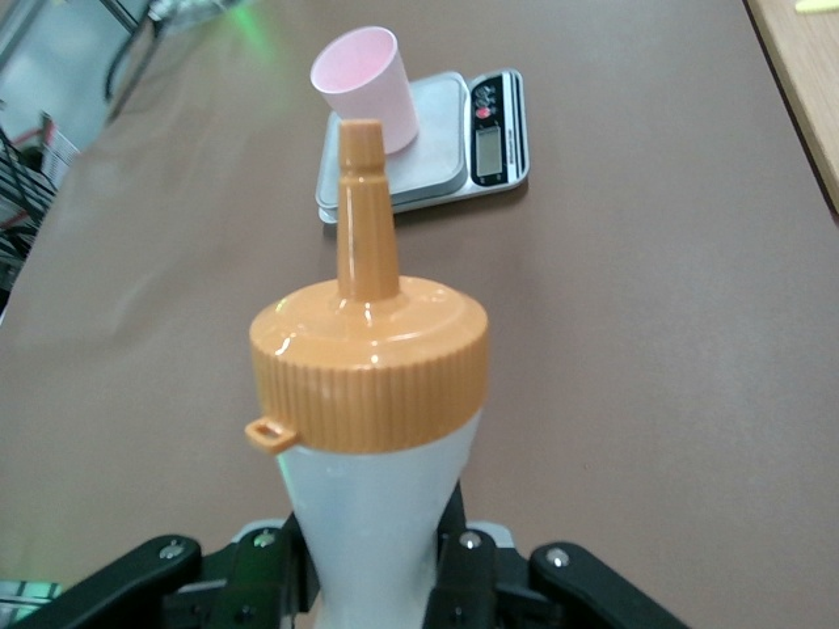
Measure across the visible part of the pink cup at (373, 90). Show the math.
Actual size ≈ 6.7 cm
Edge pixels: (329, 103), (407, 81)
Apparent size = √((407 − 329)² + (103 − 81)²) = 81 px
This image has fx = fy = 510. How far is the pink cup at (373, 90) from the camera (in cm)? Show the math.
Depth = focal length × actual size ÷ apparent size = 510 × 6.7 ÷ 81 = 42.2 cm
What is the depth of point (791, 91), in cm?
38.6
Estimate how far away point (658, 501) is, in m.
0.303
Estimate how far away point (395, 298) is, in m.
0.104
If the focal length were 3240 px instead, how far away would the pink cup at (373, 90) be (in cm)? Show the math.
Depth = focal length × actual size ÷ apparent size = 3240 × 6.7 ÷ 81 = 268.0 cm
